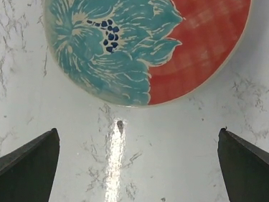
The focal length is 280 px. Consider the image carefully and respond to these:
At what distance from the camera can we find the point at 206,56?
0.257 metres

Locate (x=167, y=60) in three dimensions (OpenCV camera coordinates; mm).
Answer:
(33, -40, 276)

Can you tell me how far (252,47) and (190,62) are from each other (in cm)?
7.5

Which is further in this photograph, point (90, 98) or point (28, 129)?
point (28, 129)

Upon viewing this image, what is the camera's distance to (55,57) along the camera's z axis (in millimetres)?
299

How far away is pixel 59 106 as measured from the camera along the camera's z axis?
0.353 m

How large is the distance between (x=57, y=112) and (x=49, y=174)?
0.227 metres

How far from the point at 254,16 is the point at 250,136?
124 mm

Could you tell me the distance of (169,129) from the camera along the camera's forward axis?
311mm

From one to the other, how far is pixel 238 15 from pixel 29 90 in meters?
0.266

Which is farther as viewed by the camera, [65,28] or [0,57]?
[0,57]

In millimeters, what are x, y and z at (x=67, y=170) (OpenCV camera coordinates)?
(-83, 86, 348)

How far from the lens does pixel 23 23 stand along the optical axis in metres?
0.372

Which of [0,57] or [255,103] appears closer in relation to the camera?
[255,103]

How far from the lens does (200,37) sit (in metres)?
0.265

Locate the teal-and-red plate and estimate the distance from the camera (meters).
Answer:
(146,16), 0.288 meters

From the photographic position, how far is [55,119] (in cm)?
35.5

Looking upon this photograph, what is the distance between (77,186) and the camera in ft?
1.128
